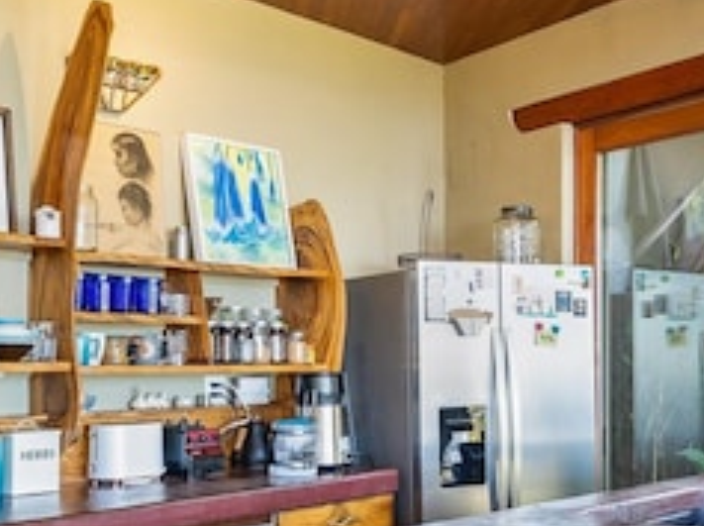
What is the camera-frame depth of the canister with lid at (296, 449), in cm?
360.2
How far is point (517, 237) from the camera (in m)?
4.27
